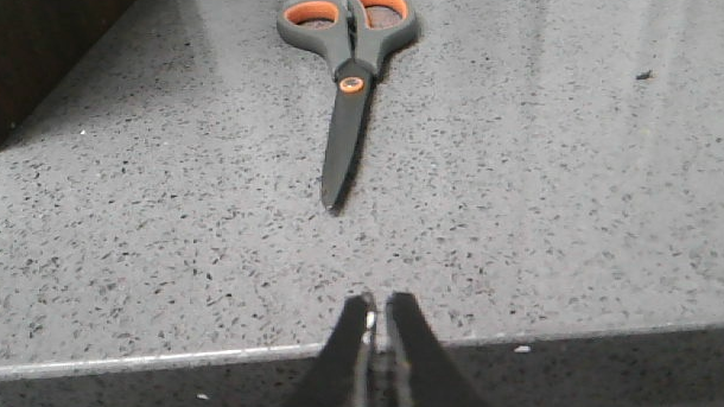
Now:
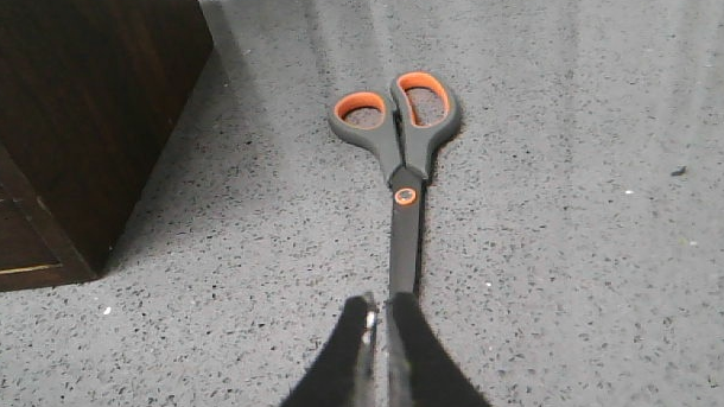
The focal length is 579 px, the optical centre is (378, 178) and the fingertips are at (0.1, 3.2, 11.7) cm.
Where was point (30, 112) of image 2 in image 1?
out of view
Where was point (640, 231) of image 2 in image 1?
[601, 123]
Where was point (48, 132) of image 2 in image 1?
out of view
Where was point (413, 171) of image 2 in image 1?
[363, 65]
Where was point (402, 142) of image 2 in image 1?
[354, 41]
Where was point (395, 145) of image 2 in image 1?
[346, 43]
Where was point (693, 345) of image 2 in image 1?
[655, 218]
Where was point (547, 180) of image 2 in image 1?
[506, 81]
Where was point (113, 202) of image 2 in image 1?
[27, 87]
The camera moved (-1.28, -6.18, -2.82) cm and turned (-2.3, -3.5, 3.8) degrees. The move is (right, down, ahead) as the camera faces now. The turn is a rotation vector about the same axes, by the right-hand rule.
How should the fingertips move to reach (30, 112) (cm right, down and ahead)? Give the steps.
Same point in image 1: out of view, so can't triangulate
Estimated depth ≈ 25.7 cm
Right of the camera = (x − centre x) × depth / focal length = (30 − 378) × 25.7 / 579 = -15.4 cm
Down from the camera = (y − centre y) × depth / focal length = (112 − 178) × 25.7 / 579 = -2.9 cm
From the fingertips = (right, down, depth) − fingertips = (-15.4, -2.9, 25.7) − (0.1, 3.2, 11.7) = (-15.5, -6.1, 14.0) cm
Between the fingers? no
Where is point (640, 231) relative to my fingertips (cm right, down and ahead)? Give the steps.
Same point in image 1: (601, 123)
Lens distortion: small
Without the rotation = (601, 123) rotated by (2.3, 3.5, -3.8) degrees = (639, 81)
Shift in y = 81 − 231 = -150 px
Pixels from centre = 81 − 178 = -97 px
Depth = (focal length × move down − pixels from centre × move ahead) / shift = (579 × (-6.18) − (-97) × (-2.82)) / (-150) = (-3578.22 − 273.54) / (-150) = -3851.76 / (-150) = 25.7 cm
Right of the camera = (x − centre x) × depth / focal length = (640 − 378) × 25.7 / 579 = 11.6 cm
Down from the camera = (y − centre y) × depth / focal length = (231 − 178) × 25.7 / 579 = 2.4 cm
From the fingertips = (right, down, depth) − fingertips = (11.6, 2.4, 25.7) − (0.1, 3.2, 11.7) = (11.5, -0.8, 14.0) cm
Between the fingers? no
